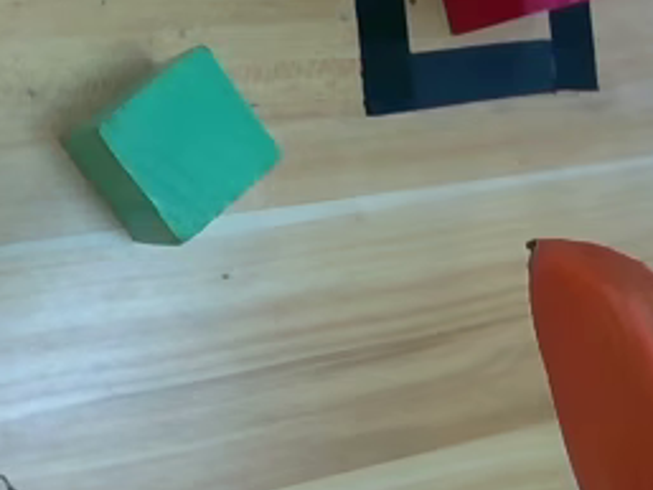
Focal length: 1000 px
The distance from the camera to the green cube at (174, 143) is 27 cm.
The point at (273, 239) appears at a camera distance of 33 cm.
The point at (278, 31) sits 33 cm from the camera.
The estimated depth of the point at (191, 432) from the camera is 32 cm.
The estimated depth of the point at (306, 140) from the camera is 33 cm.
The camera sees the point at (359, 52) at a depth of 34 cm.
